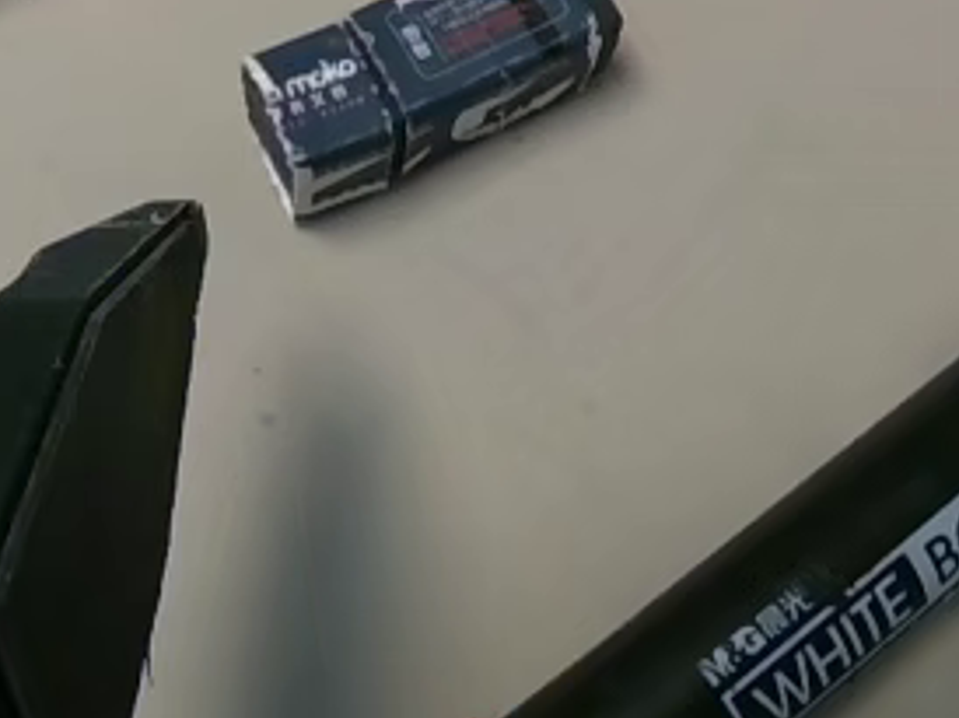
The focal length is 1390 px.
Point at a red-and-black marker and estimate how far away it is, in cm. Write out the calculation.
Location: (887, 530)
Edges: (731, 541), (838, 684)
Size in pixels = √((838 - 731)² + (684 - 541)²) = 179 px
True size ≈ 1.7 cm
Depth = focal length · true size / size in pixels = 1390 · 1.7 / 179 = 13.2 cm
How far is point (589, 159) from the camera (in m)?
0.17
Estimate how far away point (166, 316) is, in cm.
10.9
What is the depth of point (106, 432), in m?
0.09
